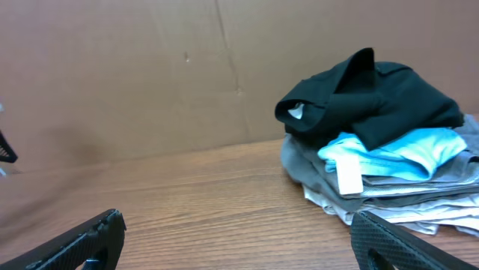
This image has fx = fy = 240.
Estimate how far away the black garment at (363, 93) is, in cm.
33.4
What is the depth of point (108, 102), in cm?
65.6
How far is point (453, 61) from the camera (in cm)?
52.1
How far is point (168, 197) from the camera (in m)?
0.51
